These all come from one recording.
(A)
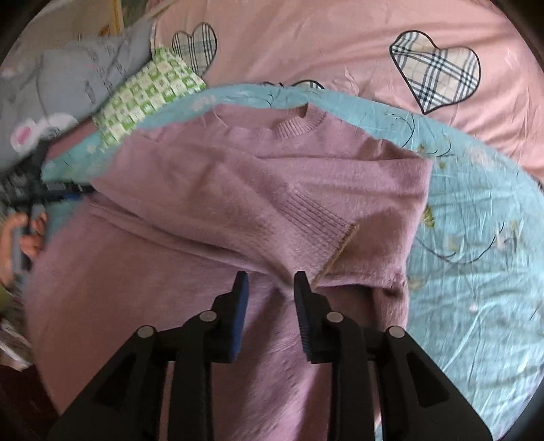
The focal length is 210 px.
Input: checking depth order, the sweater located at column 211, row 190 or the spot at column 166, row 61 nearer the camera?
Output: The sweater located at column 211, row 190
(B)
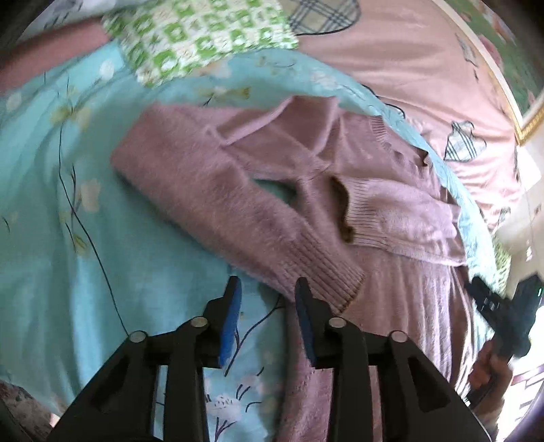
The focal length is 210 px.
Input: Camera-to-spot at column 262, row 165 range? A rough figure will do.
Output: 181 mm
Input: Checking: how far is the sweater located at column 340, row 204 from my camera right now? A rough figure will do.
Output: 208 mm
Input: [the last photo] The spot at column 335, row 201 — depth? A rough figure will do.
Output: 204 mm
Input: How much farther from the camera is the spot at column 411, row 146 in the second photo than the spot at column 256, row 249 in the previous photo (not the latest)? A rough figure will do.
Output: 214 mm
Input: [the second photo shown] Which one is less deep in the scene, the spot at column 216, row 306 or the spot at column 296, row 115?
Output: The spot at column 216, row 306
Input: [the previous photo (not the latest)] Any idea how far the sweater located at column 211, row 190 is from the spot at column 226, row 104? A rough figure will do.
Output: 227 mm
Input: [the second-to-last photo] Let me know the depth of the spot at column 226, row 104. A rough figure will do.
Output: 333 mm
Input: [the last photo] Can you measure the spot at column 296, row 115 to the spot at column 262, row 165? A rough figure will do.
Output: 107 mm
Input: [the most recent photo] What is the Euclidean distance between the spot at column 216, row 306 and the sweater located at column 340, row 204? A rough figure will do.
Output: 167 mm
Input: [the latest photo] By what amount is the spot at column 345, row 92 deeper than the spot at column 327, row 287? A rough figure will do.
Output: 217 mm
